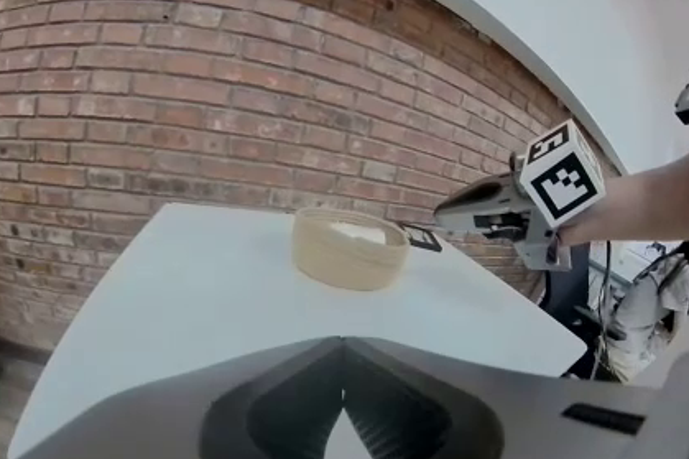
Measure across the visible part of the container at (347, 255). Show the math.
Actual size ≈ 19.7 cm
Edges: (291, 238), (403, 263)
Size in pixels = sqrt((403 - 291)^2 + (263 - 238)^2) = 115 px
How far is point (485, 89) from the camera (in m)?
0.758
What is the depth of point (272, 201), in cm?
65.0
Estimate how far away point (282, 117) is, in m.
0.582
